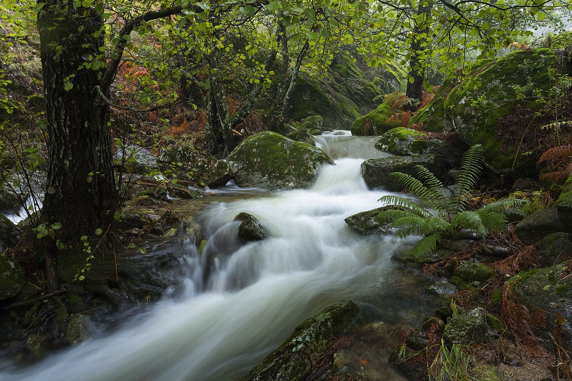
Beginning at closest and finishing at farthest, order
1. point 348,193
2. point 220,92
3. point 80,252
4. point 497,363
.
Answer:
1. point 497,363
2. point 80,252
3. point 348,193
4. point 220,92

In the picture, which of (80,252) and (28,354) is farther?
(80,252)

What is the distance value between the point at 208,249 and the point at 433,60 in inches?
482

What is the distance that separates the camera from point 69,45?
10.2 feet

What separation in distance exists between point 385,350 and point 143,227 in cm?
371

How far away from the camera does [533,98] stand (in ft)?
19.2

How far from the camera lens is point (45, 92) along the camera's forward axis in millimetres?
3285

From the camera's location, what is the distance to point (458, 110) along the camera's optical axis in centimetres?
691

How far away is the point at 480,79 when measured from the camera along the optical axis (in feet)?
22.4

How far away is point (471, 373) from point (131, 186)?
14.2 ft

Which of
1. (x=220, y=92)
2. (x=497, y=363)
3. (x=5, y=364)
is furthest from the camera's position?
(x=220, y=92)

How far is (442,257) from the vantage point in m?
4.00

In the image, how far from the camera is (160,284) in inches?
156

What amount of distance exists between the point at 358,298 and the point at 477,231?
1988 millimetres

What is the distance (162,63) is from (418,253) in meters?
3.88

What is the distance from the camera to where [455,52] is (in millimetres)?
2912

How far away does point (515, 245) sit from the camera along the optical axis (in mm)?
3643

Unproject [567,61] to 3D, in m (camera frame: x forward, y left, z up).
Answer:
(5.80, -5.46, 2.50)

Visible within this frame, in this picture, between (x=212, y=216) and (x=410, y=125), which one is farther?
(x=410, y=125)

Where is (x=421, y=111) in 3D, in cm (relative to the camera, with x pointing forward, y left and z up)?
(1024, -464, 270)

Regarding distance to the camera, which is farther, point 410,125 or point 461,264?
point 410,125

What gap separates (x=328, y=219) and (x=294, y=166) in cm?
269

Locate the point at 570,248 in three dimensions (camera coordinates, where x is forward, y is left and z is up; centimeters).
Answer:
(301, -286, -58)
